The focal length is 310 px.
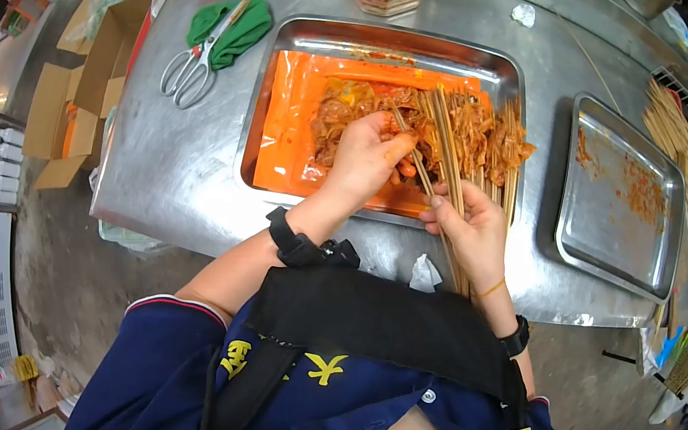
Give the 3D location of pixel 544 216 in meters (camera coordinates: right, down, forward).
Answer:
(0.317, 0.004, 0.420)

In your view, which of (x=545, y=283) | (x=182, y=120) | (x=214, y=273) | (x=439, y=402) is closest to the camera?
(x=439, y=402)

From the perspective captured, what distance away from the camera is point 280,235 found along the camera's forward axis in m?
0.29

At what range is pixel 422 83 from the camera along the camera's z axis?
0.43 metres

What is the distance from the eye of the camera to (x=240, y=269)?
0.28 m

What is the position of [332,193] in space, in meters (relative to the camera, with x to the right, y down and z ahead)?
(-0.010, -0.020, 0.287)

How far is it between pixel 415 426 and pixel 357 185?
20.4 cm

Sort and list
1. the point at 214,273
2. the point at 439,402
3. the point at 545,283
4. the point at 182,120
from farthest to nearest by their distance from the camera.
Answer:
1. the point at 182,120
2. the point at 545,283
3. the point at 214,273
4. the point at 439,402

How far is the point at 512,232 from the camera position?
43.3 centimetres

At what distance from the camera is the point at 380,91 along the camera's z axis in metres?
0.43

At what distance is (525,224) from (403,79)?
290 millimetres

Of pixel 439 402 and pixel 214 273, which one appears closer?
pixel 439 402

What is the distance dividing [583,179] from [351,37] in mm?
453

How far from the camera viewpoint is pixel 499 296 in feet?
0.94

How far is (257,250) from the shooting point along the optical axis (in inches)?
11.39

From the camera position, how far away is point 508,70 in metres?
0.41

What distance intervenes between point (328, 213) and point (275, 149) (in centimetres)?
18.7

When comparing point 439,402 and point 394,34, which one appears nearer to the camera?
point 439,402

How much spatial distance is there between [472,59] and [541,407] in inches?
20.05

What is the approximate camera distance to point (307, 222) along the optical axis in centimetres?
28.9

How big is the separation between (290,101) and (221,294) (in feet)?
0.96

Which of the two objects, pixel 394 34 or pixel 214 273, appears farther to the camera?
pixel 394 34

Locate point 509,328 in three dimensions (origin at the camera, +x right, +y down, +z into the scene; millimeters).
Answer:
(180, 122, 286)
